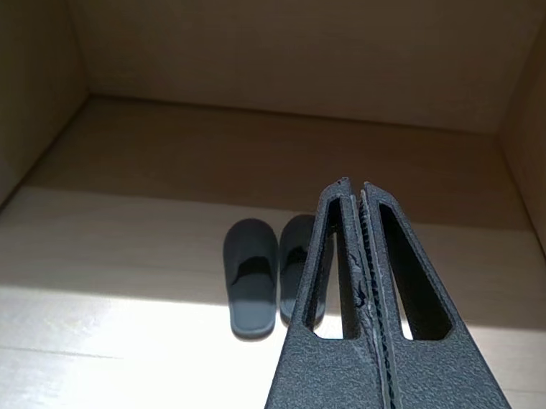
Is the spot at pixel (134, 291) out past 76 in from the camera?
no

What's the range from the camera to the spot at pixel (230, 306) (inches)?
Measured from the camera, the spot at pixel (230, 306) is 33.9 in away.

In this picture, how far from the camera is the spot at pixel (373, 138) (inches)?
Seen from the camera, the spot at pixel (373, 138) lies at a depth of 49.2 in.

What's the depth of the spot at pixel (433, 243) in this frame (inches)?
In this image, the depth of the spot at pixel (433, 243) is roughly 38.3 in.

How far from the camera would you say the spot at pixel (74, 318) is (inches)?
From the viewpoint of this photo, the spot at pixel (74, 318) is 33.4 in away.

